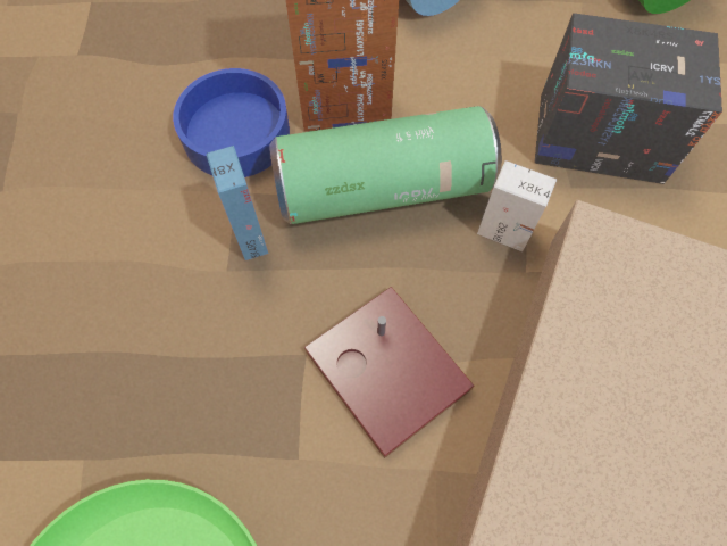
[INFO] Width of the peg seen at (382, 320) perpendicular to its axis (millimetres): 5
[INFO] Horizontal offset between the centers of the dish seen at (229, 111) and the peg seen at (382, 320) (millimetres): 176
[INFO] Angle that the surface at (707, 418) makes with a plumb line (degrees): 90
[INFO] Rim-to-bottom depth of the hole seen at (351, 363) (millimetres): 5
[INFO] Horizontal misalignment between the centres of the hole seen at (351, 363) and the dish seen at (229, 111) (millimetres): 183
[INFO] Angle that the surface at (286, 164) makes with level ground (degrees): 14
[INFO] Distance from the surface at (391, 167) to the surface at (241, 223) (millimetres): 91
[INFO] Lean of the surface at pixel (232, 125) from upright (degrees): 90
